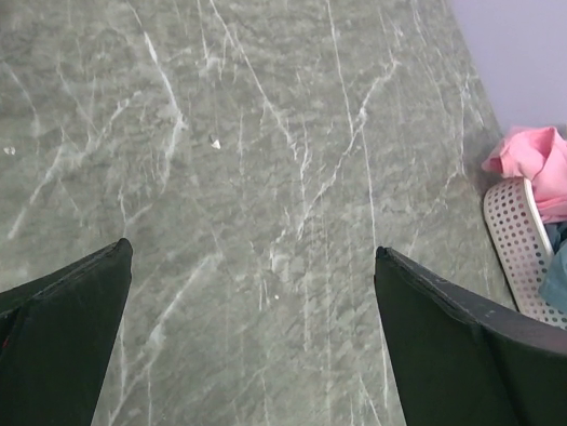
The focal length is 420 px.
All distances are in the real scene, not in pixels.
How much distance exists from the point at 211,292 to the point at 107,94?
7.68 inches

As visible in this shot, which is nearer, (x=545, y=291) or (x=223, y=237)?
(x=223, y=237)

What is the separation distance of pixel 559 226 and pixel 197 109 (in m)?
0.514

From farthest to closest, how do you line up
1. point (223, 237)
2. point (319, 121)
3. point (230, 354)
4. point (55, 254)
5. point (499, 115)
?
point (499, 115) → point (319, 121) → point (223, 237) → point (230, 354) → point (55, 254)

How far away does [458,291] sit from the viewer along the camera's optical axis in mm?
103

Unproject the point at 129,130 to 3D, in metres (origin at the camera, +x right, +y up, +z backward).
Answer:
(-0.135, 0.072, -0.364)

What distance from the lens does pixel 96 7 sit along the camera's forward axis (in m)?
0.375

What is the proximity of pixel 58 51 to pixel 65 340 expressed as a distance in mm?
326

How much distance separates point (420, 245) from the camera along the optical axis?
0.555 m

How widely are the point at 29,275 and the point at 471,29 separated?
0.853 m

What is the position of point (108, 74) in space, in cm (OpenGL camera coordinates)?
(-15.6, 12.3, -36.6)

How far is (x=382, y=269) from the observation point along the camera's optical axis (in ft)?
0.468

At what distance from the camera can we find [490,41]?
793 millimetres

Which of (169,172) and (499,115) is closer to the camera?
(169,172)

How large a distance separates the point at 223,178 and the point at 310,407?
9.05 inches

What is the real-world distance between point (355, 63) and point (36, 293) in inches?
21.88

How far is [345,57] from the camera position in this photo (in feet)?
1.865

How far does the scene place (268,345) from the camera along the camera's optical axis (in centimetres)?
38.9

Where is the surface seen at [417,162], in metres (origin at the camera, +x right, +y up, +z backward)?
(0.188, 0.071, -0.601)

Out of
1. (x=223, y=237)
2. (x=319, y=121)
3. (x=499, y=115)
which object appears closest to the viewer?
(x=223, y=237)

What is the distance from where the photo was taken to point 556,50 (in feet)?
2.359

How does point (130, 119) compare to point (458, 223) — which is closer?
point (130, 119)

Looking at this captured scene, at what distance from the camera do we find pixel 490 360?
0.074 meters
